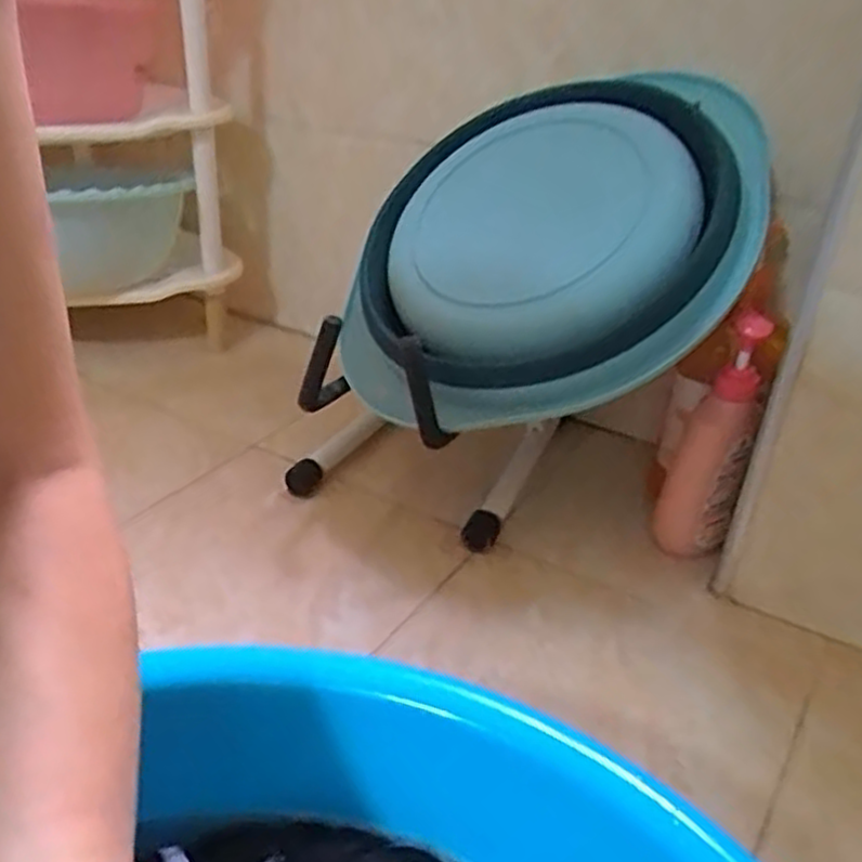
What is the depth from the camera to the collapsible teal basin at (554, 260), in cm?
74.5
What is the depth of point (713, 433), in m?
0.73
